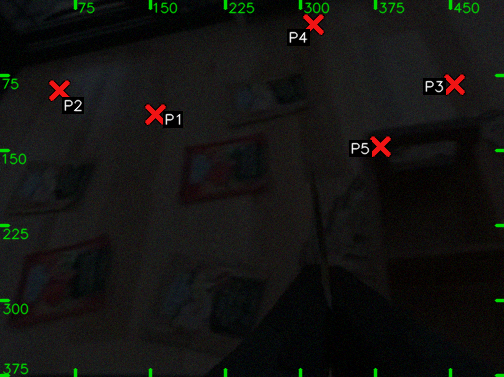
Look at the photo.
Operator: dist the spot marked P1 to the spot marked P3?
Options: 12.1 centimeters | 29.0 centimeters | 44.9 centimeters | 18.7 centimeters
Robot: 29.0 centimeters
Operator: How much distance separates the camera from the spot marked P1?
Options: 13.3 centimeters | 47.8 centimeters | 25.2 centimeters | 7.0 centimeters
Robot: 47.8 centimeters
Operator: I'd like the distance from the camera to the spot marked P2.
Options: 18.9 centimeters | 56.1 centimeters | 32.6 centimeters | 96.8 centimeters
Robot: 56.1 centimeters
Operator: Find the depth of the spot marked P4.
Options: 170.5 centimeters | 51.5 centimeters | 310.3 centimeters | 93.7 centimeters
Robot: 51.5 centimeters
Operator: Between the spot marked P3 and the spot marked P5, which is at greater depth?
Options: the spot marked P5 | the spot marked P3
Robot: the spot marked P3
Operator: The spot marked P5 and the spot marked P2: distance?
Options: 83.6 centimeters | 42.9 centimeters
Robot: 42.9 centimeters
